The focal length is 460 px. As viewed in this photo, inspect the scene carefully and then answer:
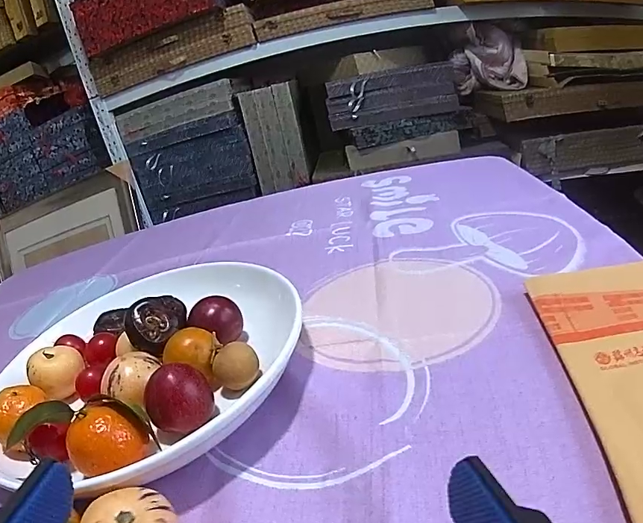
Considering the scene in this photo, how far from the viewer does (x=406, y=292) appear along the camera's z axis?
0.36 metres

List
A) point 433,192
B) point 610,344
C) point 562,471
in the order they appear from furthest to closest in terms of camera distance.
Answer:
point 433,192 → point 610,344 → point 562,471

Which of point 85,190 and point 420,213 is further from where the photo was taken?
point 85,190

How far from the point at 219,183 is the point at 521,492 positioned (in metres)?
1.38

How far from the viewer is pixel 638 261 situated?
0.30 meters

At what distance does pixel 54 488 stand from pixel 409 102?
1377 millimetres

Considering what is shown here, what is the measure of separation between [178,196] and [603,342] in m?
1.40

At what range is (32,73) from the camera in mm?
1416

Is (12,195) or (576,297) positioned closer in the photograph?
(576,297)

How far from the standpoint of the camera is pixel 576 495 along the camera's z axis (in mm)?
161

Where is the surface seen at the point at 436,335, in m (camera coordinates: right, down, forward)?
(0.077, 0.047, 0.296)

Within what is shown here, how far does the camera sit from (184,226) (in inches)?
27.86

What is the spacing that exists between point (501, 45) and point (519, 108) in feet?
0.97

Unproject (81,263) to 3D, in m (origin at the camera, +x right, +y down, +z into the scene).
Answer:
(-0.390, -0.006, 0.681)

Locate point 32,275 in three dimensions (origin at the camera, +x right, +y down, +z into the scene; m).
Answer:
(-0.527, 0.010, 0.723)

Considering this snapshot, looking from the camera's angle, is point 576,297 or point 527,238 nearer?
point 576,297

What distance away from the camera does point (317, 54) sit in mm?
1367

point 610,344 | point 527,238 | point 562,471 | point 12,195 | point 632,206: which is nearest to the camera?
point 562,471

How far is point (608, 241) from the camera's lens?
0.37m

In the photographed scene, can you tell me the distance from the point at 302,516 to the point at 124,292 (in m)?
0.29

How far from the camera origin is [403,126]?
4.349 ft

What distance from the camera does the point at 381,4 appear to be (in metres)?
1.18

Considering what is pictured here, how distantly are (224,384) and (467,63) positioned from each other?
1.40m
